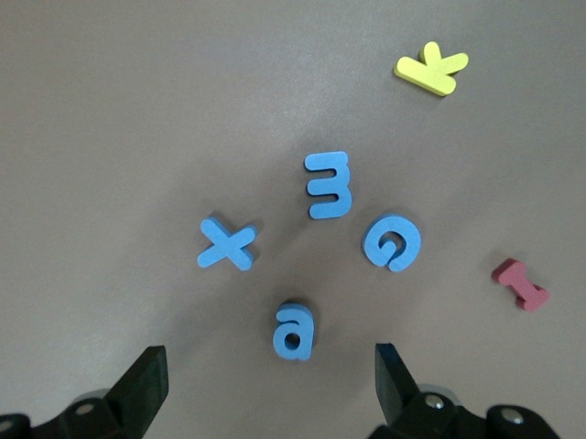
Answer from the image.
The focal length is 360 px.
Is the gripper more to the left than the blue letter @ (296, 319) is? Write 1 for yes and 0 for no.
1
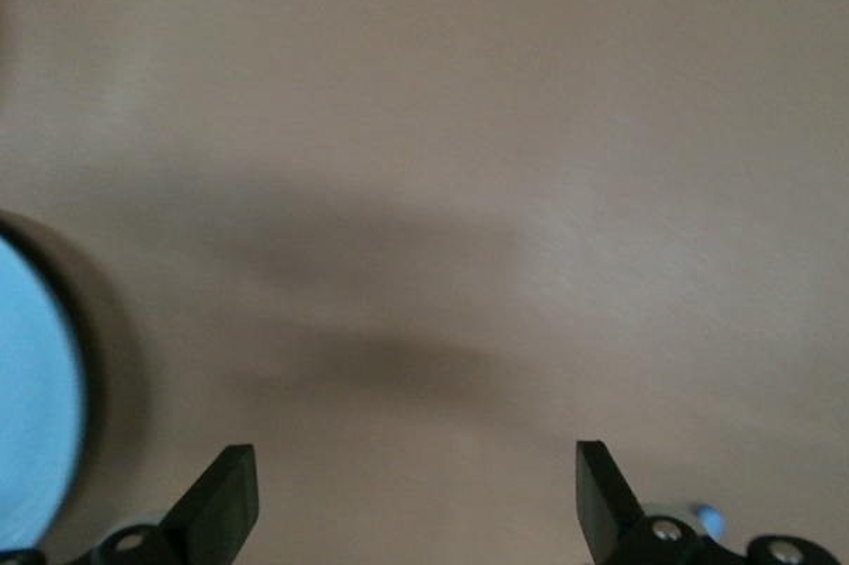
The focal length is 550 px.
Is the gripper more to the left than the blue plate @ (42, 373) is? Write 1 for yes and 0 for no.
0
